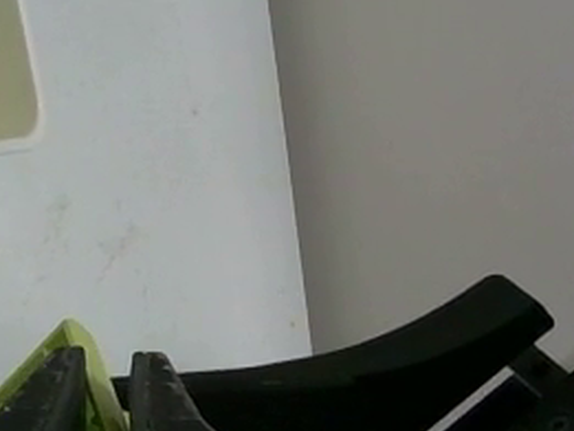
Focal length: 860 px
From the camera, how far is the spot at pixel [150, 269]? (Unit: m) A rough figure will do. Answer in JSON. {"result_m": 0.48}
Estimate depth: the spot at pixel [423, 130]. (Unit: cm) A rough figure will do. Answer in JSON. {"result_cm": 74}
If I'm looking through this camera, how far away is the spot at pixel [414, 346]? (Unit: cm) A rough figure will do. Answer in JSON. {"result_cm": 22}
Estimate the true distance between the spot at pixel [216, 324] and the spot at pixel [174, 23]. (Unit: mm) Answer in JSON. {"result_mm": 193}
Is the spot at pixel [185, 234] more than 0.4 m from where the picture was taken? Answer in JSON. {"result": true}
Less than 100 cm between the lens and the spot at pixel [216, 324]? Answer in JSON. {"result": true}
